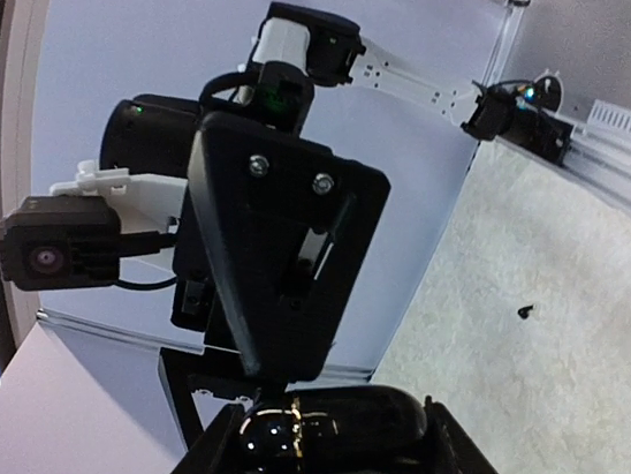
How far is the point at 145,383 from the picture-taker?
852 millimetres

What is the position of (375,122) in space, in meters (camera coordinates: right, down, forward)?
(0.123, -0.232, 0.771)

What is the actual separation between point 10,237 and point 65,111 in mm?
735

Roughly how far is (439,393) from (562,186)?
453 millimetres

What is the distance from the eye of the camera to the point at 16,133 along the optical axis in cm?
199.7

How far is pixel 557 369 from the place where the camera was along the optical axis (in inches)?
17.50

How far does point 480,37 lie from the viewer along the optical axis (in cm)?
69.7

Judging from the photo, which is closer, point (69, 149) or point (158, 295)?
point (69, 149)

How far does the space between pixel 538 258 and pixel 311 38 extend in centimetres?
45.5

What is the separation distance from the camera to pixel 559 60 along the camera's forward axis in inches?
20.62

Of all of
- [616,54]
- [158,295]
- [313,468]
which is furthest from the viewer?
[158,295]

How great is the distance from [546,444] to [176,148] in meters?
0.561

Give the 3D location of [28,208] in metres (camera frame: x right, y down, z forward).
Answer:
(-0.112, -0.010, 0.125)

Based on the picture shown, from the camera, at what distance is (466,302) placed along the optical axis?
691 millimetres

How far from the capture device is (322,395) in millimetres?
83

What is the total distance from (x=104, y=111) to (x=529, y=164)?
2.649 feet

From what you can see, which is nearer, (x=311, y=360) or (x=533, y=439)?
(x=311, y=360)

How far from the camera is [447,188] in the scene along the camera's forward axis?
2.799 ft

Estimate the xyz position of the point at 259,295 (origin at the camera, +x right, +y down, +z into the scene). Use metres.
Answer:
(-0.013, 0.014, 0.091)

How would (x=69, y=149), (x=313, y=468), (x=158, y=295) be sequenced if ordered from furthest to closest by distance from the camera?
(x=158, y=295)
(x=69, y=149)
(x=313, y=468)

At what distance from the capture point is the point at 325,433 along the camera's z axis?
75mm

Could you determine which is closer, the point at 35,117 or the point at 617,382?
the point at 617,382

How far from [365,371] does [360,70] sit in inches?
34.40
